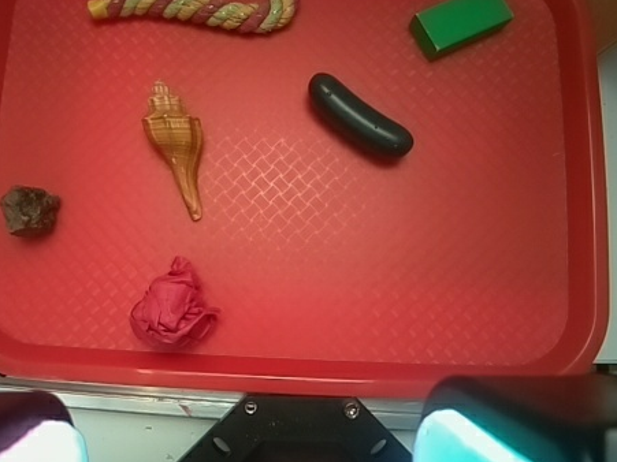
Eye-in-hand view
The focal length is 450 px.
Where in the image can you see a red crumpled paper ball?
(173, 306)
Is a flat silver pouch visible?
No
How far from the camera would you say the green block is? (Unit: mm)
317
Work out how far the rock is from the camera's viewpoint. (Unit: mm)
251
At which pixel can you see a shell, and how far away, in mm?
(177, 145), 270 millimeters
